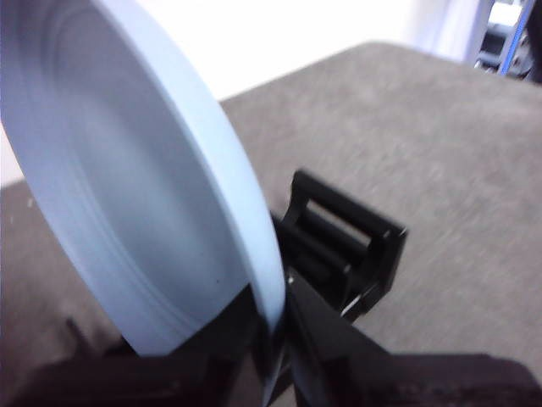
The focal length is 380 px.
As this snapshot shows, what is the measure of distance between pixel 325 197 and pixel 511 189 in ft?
0.855

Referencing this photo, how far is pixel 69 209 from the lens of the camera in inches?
7.41

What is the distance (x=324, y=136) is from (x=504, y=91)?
0.336 meters

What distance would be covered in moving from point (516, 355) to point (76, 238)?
12.74 inches

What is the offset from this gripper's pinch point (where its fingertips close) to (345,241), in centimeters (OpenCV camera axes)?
(6.0, 0.6, 21.0)

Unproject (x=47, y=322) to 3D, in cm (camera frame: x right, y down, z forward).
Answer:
(-19.8, 10.2, 33.4)

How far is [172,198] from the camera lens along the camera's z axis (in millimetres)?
156

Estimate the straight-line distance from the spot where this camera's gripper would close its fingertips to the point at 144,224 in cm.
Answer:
7.6

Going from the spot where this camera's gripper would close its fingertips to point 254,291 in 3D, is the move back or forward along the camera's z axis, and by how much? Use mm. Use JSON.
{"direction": "back", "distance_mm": 38}

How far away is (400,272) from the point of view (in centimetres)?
36.8

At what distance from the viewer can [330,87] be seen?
2.188 feet

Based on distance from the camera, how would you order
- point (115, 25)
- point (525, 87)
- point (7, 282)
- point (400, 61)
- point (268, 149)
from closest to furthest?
point (115, 25) → point (7, 282) → point (268, 149) → point (525, 87) → point (400, 61)

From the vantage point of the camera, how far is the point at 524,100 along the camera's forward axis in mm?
619

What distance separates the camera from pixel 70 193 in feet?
0.610

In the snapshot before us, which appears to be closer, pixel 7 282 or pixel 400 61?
pixel 7 282

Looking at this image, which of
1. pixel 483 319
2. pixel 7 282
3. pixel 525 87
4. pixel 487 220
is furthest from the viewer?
pixel 525 87

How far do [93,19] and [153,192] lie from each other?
0.067 meters

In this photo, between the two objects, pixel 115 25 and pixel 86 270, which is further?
pixel 86 270

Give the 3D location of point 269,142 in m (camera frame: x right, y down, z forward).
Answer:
(-0.011, -0.088, 0.542)

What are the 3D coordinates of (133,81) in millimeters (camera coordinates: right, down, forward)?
(-48, -41, 129)

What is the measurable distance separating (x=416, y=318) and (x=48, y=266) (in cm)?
35.0

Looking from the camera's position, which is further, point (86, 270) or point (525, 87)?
point (525, 87)

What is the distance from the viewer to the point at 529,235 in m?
0.401

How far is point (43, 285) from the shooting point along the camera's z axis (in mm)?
365

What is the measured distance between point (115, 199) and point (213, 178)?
116mm

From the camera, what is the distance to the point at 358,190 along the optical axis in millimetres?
461

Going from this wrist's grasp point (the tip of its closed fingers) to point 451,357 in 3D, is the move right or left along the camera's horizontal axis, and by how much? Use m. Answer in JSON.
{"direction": "right", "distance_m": 0.026}
